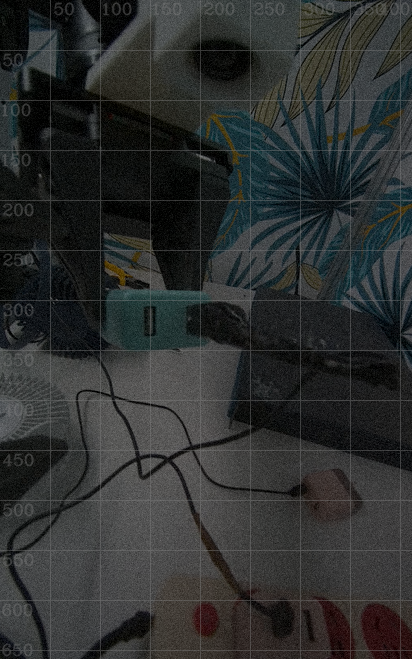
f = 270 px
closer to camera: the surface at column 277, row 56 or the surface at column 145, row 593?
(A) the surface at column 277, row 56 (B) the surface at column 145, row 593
(A)
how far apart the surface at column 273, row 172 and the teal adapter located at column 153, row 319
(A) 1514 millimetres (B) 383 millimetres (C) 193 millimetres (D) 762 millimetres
(D)
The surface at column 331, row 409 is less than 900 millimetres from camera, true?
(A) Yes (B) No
(A)
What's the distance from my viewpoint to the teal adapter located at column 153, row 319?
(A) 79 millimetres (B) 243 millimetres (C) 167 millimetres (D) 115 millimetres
(D)
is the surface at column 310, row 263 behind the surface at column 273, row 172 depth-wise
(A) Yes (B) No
(A)
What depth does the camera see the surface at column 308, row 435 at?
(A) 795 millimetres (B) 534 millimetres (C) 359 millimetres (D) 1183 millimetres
(C)
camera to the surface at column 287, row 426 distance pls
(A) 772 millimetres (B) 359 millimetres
(B)
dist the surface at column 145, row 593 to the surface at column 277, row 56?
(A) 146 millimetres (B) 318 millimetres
(B)
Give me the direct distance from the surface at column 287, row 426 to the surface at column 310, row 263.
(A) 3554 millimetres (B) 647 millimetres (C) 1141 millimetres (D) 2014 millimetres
(B)
